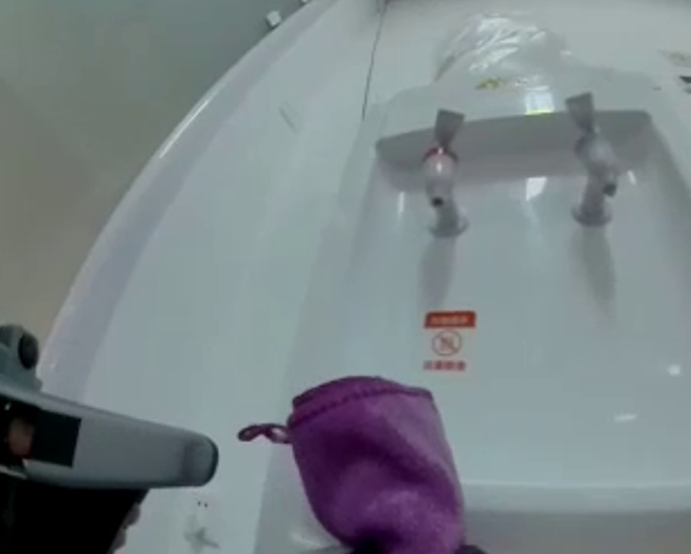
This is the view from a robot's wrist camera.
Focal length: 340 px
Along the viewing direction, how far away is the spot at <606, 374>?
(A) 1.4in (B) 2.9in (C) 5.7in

(C) 5.7in

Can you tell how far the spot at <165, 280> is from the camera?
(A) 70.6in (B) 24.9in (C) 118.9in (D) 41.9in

(B) 24.9in

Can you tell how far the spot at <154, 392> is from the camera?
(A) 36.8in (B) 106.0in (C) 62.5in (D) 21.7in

(D) 21.7in

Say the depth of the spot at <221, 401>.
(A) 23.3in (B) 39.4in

(A) 23.3in

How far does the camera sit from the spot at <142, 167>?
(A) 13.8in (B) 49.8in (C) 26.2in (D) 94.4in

(C) 26.2in

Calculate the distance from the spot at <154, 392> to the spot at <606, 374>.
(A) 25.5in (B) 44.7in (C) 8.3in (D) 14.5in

(A) 25.5in

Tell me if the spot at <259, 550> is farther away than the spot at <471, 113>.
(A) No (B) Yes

(A) No

